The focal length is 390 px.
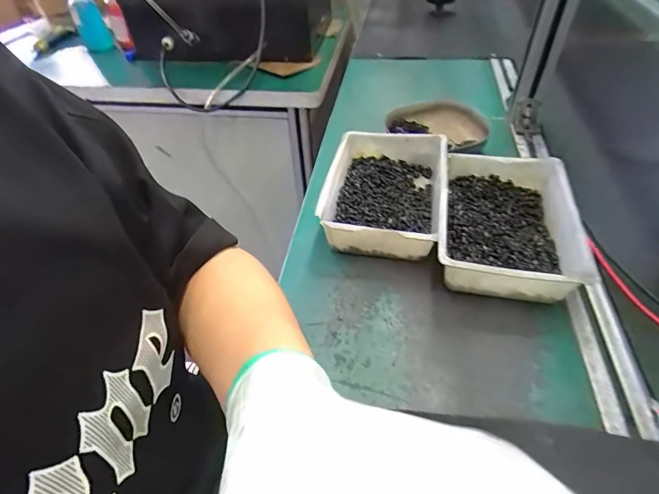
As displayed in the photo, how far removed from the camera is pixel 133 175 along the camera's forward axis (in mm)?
246

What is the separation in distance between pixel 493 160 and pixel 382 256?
0.19 meters

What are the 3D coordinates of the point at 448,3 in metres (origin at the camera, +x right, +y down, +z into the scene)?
(0.313, -0.635, 1.054)

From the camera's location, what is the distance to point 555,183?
476 mm

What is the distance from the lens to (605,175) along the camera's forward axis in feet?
2.04

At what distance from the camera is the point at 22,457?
15.1cm

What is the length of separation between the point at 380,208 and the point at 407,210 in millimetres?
36

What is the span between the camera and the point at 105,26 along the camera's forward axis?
35.71 inches

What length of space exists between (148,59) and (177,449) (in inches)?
34.72

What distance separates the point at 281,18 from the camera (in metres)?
0.79

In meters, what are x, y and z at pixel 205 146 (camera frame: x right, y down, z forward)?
(-0.255, -0.207, 0.828)

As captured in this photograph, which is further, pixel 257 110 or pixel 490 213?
pixel 257 110

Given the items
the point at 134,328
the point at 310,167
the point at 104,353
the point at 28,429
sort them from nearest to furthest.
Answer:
the point at 28,429, the point at 104,353, the point at 134,328, the point at 310,167

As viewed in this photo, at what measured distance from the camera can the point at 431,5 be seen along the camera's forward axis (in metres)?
1.06

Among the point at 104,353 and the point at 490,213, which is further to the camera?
the point at 490,213

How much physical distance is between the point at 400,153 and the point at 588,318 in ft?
1.01

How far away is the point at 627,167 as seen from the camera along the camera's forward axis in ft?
1.97

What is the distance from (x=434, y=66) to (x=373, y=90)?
0.451 feet

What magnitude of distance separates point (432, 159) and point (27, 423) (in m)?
0.50

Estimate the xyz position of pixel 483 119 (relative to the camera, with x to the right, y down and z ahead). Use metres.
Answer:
(0.232, -0.190, 0.590)

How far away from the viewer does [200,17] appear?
2.982 feet

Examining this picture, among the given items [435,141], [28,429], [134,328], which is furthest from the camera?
[435,141]

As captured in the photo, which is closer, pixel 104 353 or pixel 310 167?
pixel 104 353
